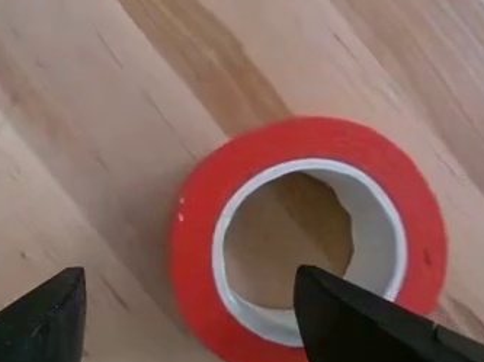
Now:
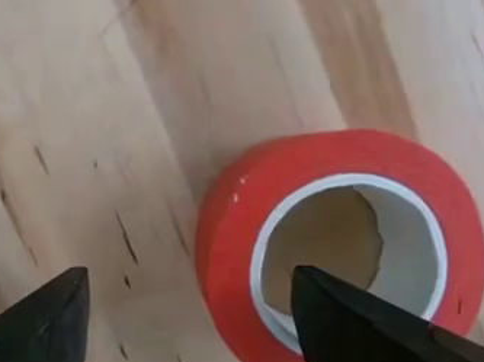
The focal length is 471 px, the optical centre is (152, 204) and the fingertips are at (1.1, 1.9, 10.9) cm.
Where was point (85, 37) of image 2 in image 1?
out of view
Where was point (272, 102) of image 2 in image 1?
[164, 150]
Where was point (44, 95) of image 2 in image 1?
out of view
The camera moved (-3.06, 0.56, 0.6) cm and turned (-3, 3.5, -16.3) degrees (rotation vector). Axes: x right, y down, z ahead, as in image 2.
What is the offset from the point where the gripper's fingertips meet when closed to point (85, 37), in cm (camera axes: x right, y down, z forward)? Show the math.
Same point in image 1: out of view, so can't triangulate
Depth ≈ 11.9 cm
Right of the camera = (x − centre x) × depth / focal length = (85 − 152) × 11.9 / 471 = -1.7 cm
Down from the camera = (y − centre y) × depth / focal length = (37 − 204) × 11.9 / 471 = -4.2 cm
From the fingertips = (right, down, depth) − fingertips = (-1.7, -4.2, 11.9) − (1.1, 1.9, 10.9) = (-2.8, -6.1, 1.0) cm
Would closing now pinch that exact spot? no
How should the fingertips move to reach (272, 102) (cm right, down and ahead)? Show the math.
Same point in image 1: (164, 150)
Lens distortion: small
Corrected for the turn = (164, 150) rotated by (3, -3.5, 16.3) degrees = (154, 127)
Disparity in x = 154 − 272 = -118 px
Pixels from centre = 154 − 152 = 2 px
Depth = (focal length × move right − pixels from centre × move ahead) / disparity = (471 × (-3.06) − 2 × 0.6) / (-118) = (-1441.26 − 1.2) / (-118) = -1442.46 / (-118) = 12.2 cm
Right of the camera = (x − centre x) × depth / focal length = (272 − 152) × 12.2 / 471 = 3.1 cm
Down from the camera = (y − centre y) × depth / focal length = (102 − 204) × 12.2 / 471 = -2.6 cm
From the fingertips = (right, down, depth) − fingertips = (3.1, -2.6, 12.2) − (1.1, 1.9, 10.9) = (2.0, -4.5, 1.3) cm
Would closing now pinch that exact spot? no
